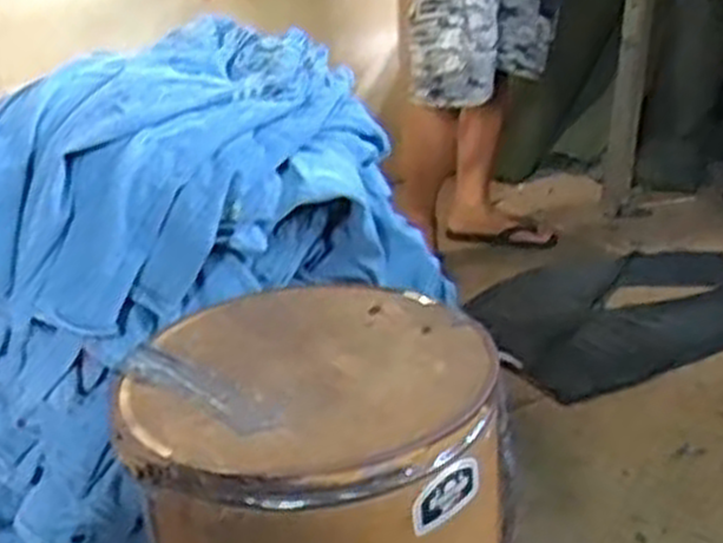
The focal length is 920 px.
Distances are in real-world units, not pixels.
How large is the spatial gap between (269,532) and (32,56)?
1446 millimetres

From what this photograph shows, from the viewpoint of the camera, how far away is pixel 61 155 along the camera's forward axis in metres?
1.03

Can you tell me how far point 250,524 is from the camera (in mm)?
762

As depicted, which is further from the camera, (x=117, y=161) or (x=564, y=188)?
(x=564, y=188)

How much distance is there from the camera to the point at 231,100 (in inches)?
42.98

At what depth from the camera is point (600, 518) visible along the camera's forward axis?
1225 mm

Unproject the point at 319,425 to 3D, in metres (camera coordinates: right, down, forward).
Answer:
(-0.036, 0.131, 0.790)

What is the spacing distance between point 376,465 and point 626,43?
1580 millimetres

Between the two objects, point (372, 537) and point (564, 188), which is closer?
point (372, 537)

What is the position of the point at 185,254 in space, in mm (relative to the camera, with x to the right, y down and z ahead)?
(-199, -20, 1057)

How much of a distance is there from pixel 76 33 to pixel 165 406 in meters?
1.35

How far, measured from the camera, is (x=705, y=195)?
216.2 centimetres

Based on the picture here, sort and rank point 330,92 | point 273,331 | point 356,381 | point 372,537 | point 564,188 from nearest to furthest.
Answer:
point 372,537
point 356,381
point 273,331
point 330,92
point 564,188

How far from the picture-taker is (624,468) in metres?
1.34

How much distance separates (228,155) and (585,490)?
678 millimetres

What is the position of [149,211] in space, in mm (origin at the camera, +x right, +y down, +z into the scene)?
(-232, -66, 1023)

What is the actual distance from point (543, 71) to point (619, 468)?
0.94 m

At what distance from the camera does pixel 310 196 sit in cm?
110.4

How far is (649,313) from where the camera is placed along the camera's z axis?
1692 mm

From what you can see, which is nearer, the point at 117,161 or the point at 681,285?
the point at 117,161

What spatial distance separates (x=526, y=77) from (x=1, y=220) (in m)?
1.23

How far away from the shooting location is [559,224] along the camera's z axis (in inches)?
87.77

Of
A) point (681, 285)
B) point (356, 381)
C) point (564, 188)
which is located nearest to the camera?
point (356, 381)
